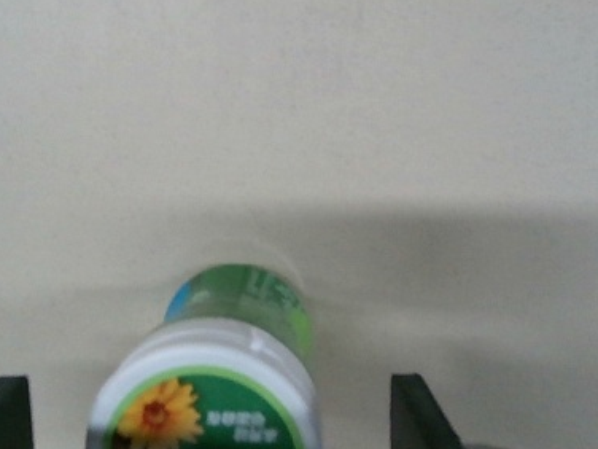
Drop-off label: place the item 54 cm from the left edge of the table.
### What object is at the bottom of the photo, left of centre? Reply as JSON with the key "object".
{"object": "bottle"}

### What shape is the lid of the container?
The lid is round.

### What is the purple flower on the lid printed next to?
The flower on the lid is actually yellow-orange, and it is printed next to some white writing.

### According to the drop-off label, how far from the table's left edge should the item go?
It should go 54 cm from the left edge of the table.

### How far away does point (80,115) sit from the point where this was shot?
8.2 inches

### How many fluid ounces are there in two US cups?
16 fluid ounces

### Estimate the distance between the camera and point (439,112).
8.3 inches

